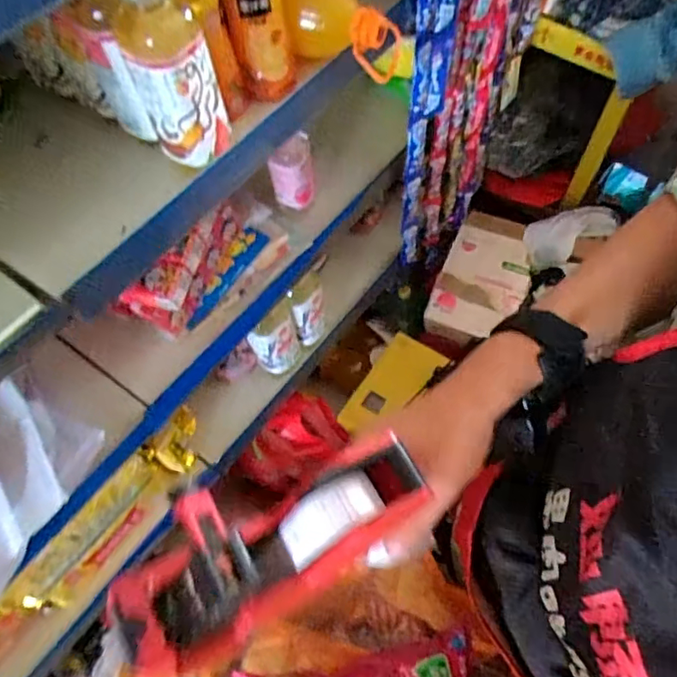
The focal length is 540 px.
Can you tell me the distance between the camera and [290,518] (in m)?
0.27

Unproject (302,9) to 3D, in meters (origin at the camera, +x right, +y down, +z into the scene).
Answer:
(-0.035, -0.336, 0.567)

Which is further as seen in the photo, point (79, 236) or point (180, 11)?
point (79, 236)

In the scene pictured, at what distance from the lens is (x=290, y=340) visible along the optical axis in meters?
0.95

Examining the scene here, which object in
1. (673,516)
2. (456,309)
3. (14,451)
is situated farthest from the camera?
(456,309)

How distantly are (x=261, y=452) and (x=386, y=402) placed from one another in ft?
0.95

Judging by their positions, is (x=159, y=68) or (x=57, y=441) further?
(x=57, y=441)

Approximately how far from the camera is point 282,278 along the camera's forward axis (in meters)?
0.82

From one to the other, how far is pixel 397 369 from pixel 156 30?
79.8 cm

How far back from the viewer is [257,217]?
0.84 meters

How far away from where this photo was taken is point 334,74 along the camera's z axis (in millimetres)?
634

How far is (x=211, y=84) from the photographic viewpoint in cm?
50.0

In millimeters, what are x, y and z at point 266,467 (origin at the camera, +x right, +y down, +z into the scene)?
(-153, 277, 1169)

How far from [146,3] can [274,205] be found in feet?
1.44

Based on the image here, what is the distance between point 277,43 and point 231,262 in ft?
1.11

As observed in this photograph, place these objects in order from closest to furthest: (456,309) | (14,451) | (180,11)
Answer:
(180,11)
(14,451)
(456,309)

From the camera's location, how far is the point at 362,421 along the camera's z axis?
1.07 metres

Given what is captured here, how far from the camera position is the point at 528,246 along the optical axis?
1.15 m

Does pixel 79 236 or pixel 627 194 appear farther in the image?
pixel 627 194

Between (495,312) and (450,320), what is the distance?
0.09 metres

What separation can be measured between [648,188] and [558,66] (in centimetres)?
86.4

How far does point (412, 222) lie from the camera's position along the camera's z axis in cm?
103.7

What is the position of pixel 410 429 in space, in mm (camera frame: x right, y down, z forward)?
(46, 58, 340)
